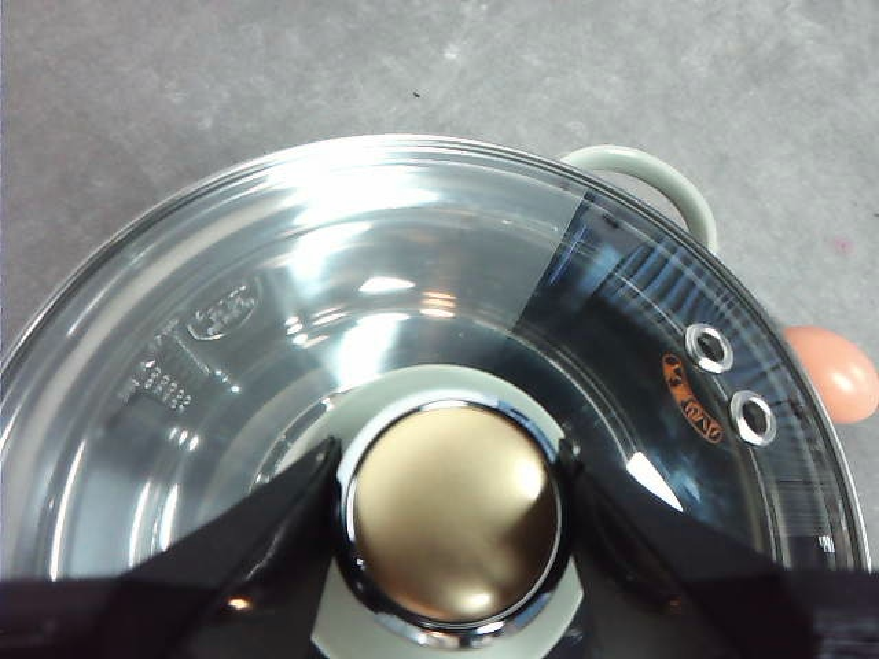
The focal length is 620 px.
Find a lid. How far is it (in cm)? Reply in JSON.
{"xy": [327, 267], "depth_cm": 21.7}
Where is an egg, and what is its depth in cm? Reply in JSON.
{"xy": [843, 374], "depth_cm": 31.4}
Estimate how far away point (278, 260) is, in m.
0.208
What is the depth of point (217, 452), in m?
0.222
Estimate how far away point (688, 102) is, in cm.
40.2
